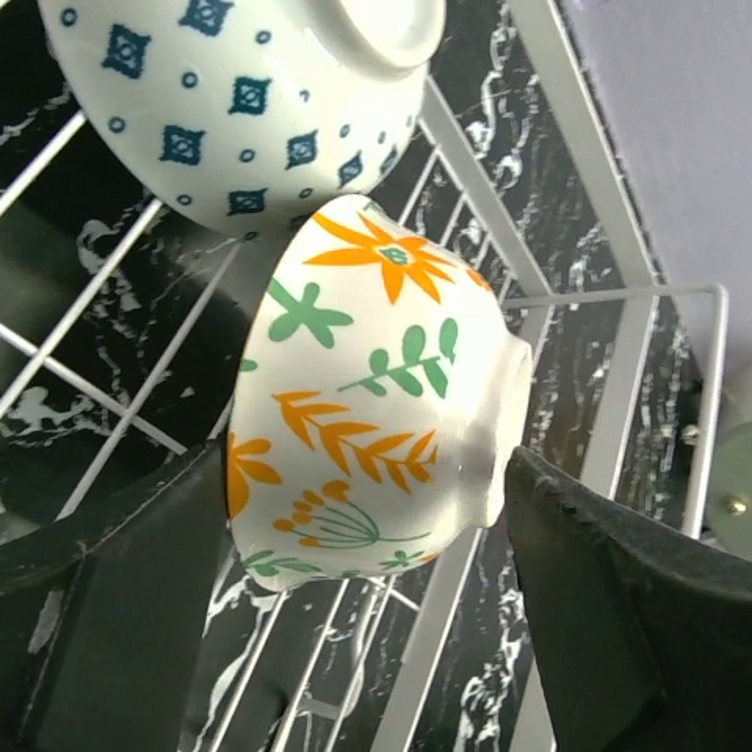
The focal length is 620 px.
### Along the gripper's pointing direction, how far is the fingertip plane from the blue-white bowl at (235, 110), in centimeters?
4.8 cm

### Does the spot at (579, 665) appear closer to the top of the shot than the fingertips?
no

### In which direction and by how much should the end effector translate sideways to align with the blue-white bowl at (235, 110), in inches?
1.1 in left

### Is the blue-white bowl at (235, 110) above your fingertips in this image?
yes

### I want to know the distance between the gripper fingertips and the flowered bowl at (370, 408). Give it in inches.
1.0 in

